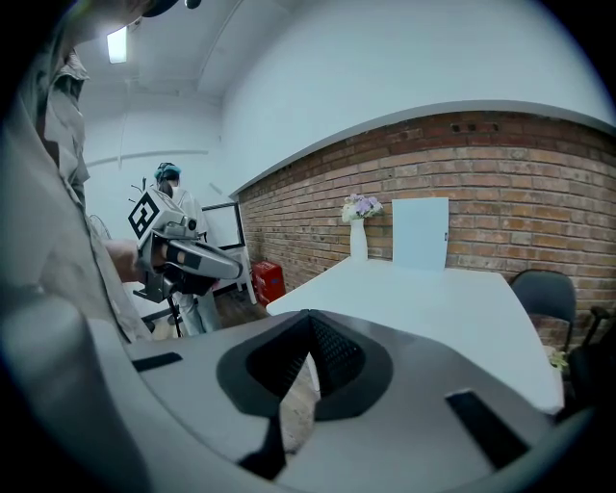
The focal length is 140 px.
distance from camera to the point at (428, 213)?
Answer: The depth is 50.9 cm.
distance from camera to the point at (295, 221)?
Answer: The depth is 121.3 cm.
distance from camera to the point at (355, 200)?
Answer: The depth is 71.7 cm.
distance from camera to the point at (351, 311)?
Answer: The depth is 40.6 cm.
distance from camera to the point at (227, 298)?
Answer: The depth is 185.9 cm.
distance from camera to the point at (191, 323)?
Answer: The depth is 96.2 cm.
